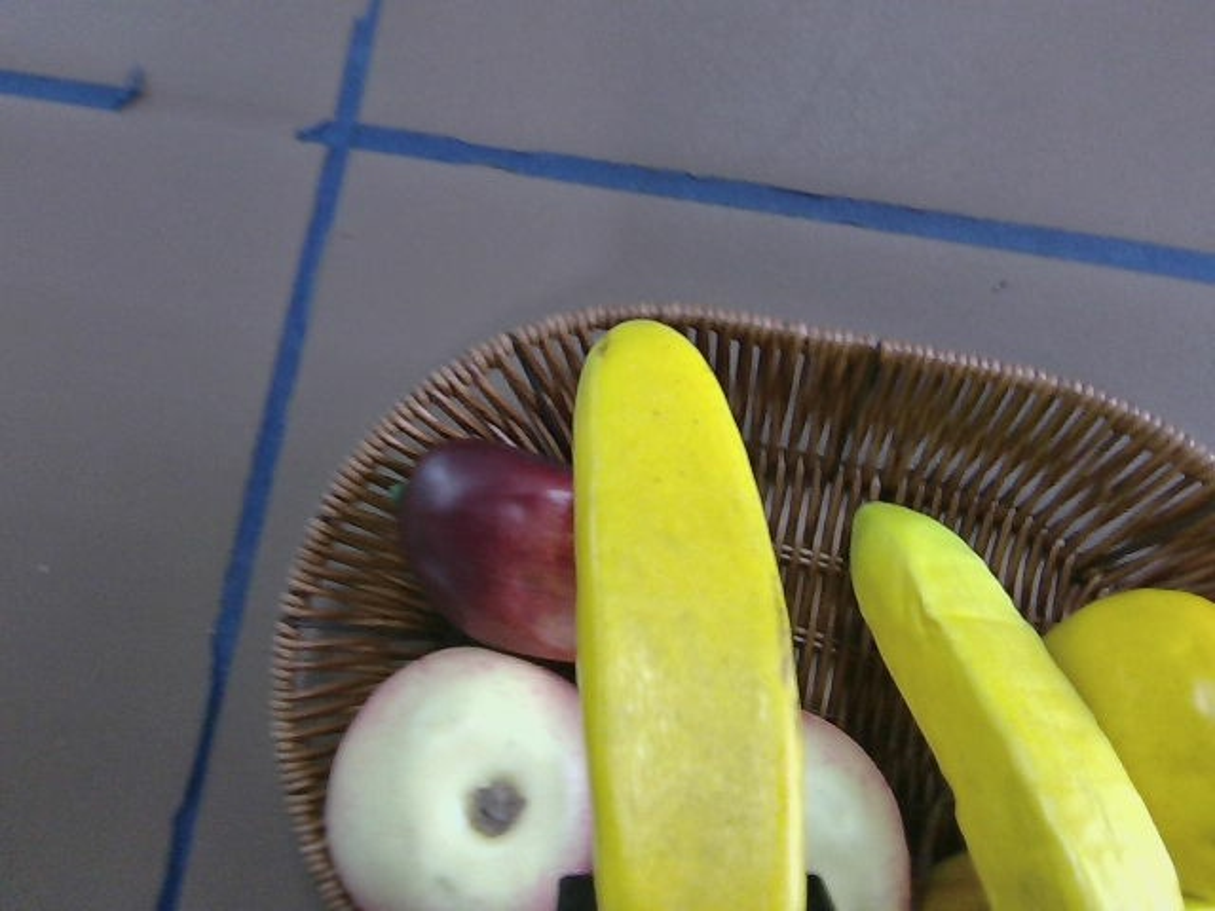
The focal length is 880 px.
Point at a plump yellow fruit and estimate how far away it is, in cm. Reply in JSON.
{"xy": [686, 646], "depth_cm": 12.1}
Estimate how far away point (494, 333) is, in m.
0.317
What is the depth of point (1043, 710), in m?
0.210
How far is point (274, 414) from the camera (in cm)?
32.4
